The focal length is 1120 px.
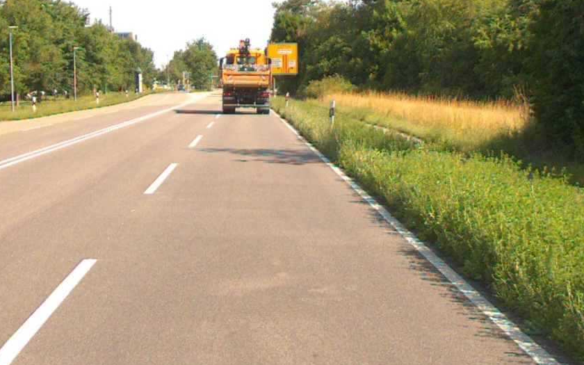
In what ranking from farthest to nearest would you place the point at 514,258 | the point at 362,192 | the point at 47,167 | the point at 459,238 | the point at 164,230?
the point at 47,167
the point at 362,192
the point at 164,230
the point at 459,238
the point at 514,258

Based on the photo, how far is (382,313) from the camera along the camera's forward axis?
7798 mm

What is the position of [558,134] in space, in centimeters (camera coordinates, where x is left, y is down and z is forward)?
(-524, -91, 2216)

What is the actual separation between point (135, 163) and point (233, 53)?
134 ft

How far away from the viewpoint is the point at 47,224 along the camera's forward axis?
1229cm

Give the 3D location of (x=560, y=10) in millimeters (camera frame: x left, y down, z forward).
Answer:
(-5293, -3218, 22012)

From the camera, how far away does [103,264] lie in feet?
31.7

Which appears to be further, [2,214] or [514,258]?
[2,214]

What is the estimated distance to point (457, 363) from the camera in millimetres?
6397

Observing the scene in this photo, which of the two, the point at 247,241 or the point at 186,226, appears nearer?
the point at 247,241

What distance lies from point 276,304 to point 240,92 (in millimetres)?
49687

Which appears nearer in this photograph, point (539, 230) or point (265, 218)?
point (539, 230)

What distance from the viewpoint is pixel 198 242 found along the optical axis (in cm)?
1111

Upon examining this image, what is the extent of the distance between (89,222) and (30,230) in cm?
103

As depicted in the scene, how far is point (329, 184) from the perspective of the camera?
1771 centimetres

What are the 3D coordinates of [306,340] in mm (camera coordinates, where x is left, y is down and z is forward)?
(-86, 908, 6909)

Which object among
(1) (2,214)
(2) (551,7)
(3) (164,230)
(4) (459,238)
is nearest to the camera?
(4) (459,238)

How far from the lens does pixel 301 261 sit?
10021 mm

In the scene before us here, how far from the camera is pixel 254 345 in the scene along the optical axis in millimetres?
6740

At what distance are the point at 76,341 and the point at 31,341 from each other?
0.91ft

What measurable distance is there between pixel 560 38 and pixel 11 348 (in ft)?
55.5

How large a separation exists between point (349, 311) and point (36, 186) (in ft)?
32.2

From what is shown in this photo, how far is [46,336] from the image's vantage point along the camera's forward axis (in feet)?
22.6
